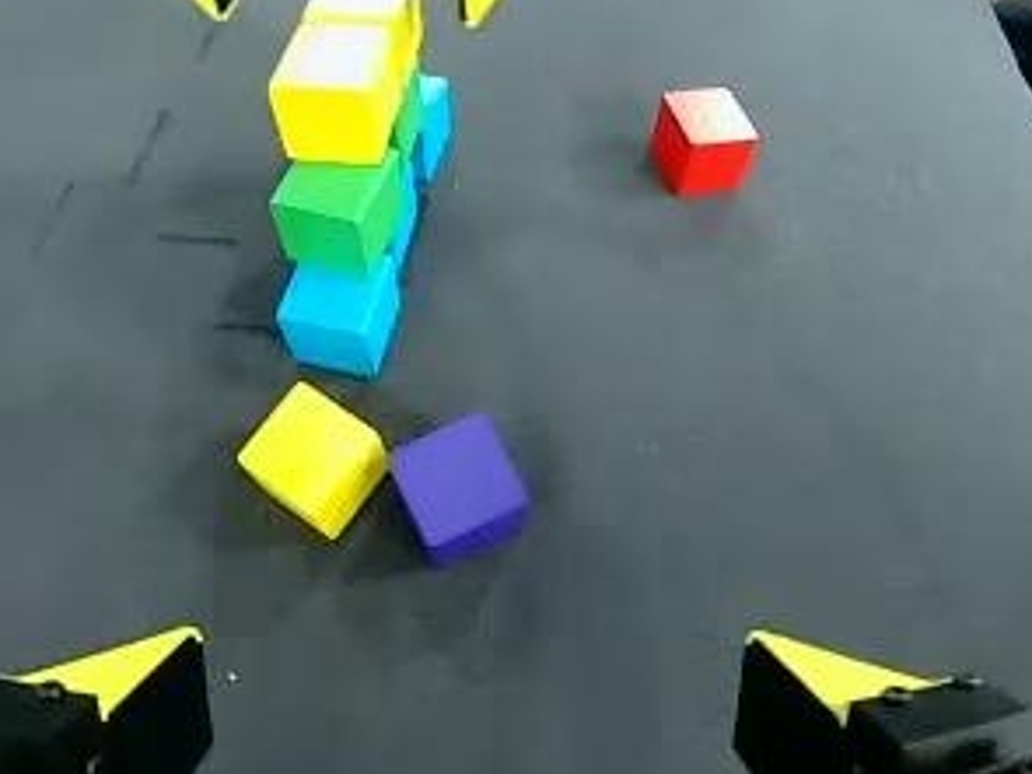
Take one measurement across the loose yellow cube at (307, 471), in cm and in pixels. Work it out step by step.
True span ≈ 3.3 cm
Edges: (281, 506), (351, 414)
Span in the image = √((351 - 281)² + (506 - 414)²) = 116 px
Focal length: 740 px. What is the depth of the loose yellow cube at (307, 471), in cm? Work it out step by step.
Depth = focal length × true span / span in the image = 740 × 3.3 / 116 = 21.1 cm
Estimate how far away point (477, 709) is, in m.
0.198
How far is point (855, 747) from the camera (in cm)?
6.6
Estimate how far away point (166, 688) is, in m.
0.092
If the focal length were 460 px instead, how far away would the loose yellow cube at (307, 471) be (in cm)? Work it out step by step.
Depth = focal length × true span / span in the image = 460 × 3.3 / 116 = 13.1 cm
